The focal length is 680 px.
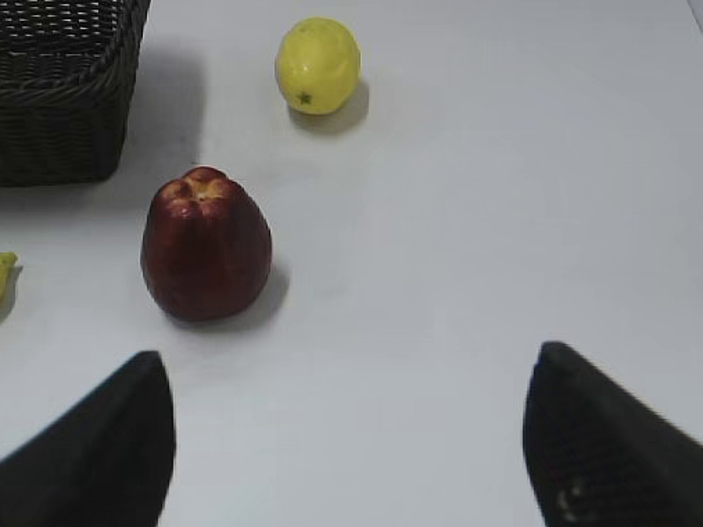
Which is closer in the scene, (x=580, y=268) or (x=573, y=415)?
(x=573, y=415)

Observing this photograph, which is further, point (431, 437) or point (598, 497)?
point (431, 437)

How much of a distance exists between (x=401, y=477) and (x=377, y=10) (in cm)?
40.5

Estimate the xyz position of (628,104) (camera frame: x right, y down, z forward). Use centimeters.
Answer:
(21.1, -12.1, 51.8)

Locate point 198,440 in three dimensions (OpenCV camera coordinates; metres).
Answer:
(-0.078, 0.090, 0.349)

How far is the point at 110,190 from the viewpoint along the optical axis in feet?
1.476

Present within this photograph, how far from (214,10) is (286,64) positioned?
0.155 meters

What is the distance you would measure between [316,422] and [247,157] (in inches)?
7.98

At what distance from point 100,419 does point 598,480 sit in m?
0.068

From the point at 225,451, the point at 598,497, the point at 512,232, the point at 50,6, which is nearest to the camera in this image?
the point at 598,497

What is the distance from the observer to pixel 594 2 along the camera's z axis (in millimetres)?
600

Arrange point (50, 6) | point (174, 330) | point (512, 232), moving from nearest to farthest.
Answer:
point (174, 330)
point (512, 232)
point (50, 6)

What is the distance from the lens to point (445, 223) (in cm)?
44.1

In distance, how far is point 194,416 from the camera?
357mm

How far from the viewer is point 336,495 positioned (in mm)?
334

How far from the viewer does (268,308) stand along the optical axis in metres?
0.398

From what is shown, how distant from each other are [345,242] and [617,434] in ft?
1.130

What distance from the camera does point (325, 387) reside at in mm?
369

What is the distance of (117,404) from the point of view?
3.79 inches

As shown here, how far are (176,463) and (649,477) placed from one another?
297 mm

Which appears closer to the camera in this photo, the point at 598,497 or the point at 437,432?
the point at 598,497

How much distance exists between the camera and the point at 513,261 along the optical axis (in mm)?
424

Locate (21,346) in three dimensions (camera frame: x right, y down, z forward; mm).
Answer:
(-181, 45, 380)
